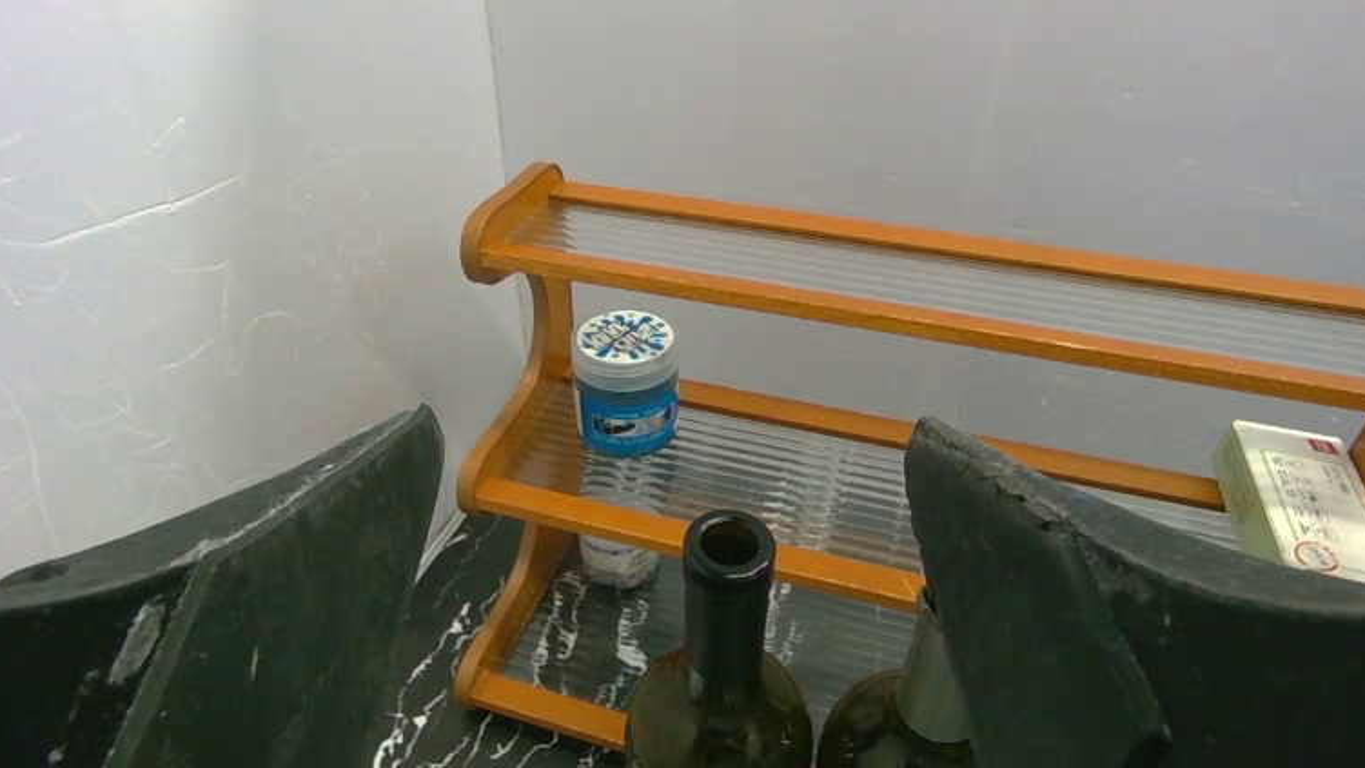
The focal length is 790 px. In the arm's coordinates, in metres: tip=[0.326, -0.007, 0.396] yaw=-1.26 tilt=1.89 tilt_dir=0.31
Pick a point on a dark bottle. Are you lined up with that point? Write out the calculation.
Dark bottle: pixel (717, 703)
Going straight down, the gripper lands at: (661, 669)
Offset right in the image ≈ 0.020 m
Offset up in the image ≈ 0.047 m, after correcting for the viewing angle (in raw pixels, the point is below the landing spot)
Image right, in the arm's axes = (cos(yaw), sin(yaw)) = (cos(-1.26), sin(-1.26)) = (0.306, -0.952)
Image up, in the arm's axes = (-sin(yaw), cos(yaw)) = (0.952, 0.306)
Move = offset right · image right + offset up · image up = 0.020 · (0.306, -0.952) + 0.047 · (0.952, 0.306) = (0.051, -0.005) m
Goal = tip + move = (0.326, -0.007) + (0.051, -0.005) = (0.377, -0.012) m
Distance to move = √(0.051² + (-0.005)²) = 0.051 m
Lined up (within 0.02 m)? 0.051 ≥ 0.02, so no
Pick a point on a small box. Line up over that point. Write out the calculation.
Small box: pixel (1311, 527)
Going straight down, the gripper lands at: (661, 669)
Offset right in the image ≈ 0.324 m
Offset up in the image ≈ 0.159 m
Image right, in the arm's axes = (cos(yaw), sin(yaw)) = (cos(-1.26), sin(-1.26)) = (0.306, -0.952)
Image up, in the arm's axes = (-sin(yaw), cos(yaw)) = (0.952, 0.306)
Move = offset right · image right + offset up · image up = 0.324 · (0.306, -0.952) + 0.159 · (0.952, 0.306) = (0.251, -0.260) m
Goal = tip + move = (0.326, -0.007) + (0.251, -0.260) = (0.577, -0.267) m
Distance to move = √(0.251² + (-0.260)²) = 0.361 m
Lined up to begin with (within 0.02 m)? 0.361 ≥ 0.02, so no
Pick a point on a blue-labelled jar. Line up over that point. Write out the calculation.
Blue-labelled jar: pixel (621, 354)
Going straight down, the gripper lands at: (661, 669)
Offset right in the image ≈ -0.025 m
Offset up in the image ≈ 0.259 m
Image right, in the arm's axes = (cos(yaw), sin(yaw)) = (cos(-1.26), sin(-1.26)) = (0.306, -0.952)
Image up, in the arm's axes = (-sin(yaw), cos(yaw)) = (0.952, 0.306)
Move = offset right · image right + offset up · image up = -0.025 · (0.306, -0.952) + 0.259 · (0.952, 0.306) = (0.239, 0.103) m
Goal = tip + move = (0.326, -0.007) + (0.239, 0.103) = (0.565, 0.096) m
Distance to move = √(0.239² + 0.103²) = 0.260 m
Lined up to begin with (within 0.02 m)? 0.260 ≥ 0.02, so no
